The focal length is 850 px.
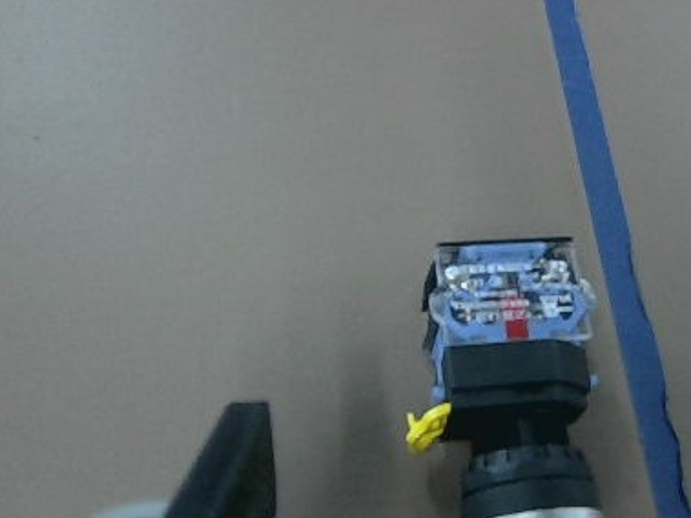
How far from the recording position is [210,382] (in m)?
0.21

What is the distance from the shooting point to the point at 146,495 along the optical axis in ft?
0.65

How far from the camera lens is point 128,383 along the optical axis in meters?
0.21

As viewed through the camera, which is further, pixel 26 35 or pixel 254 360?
pixel 26 35

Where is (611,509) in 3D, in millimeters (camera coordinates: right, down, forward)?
(62, 59, 196)

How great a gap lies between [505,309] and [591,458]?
0.05 metres

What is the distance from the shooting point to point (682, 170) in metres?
0.23

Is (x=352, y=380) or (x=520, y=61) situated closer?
(x=352, y=380)

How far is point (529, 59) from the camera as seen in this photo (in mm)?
245

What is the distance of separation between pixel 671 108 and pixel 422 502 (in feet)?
0.43

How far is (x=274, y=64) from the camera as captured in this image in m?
0.24

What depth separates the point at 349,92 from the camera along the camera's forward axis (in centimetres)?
24.0

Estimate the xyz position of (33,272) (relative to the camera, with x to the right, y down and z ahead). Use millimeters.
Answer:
(-75, 3, 219)

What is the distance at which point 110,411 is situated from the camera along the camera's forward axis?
0.21m

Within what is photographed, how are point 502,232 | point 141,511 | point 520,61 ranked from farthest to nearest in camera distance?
1. point 520,61
2. point 502,232
3. point 141,511

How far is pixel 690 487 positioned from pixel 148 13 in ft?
0.63

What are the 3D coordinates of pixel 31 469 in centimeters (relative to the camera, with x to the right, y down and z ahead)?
(-6.8, 4.6, 20.1)

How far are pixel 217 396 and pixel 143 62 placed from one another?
0.320ft

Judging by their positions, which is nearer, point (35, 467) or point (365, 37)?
point (35, 467)

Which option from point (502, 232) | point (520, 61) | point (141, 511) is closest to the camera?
point (141, 511)

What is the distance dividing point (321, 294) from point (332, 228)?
1.8 centimetres

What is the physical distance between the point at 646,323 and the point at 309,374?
3.40 inches

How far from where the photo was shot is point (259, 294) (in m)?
0.22
